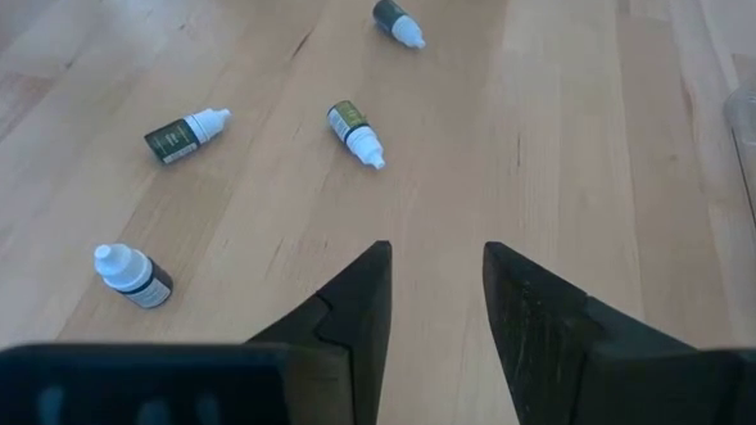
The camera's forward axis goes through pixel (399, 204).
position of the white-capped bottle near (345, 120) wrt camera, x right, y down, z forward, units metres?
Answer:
(-0.030, -0.049, 0.246)
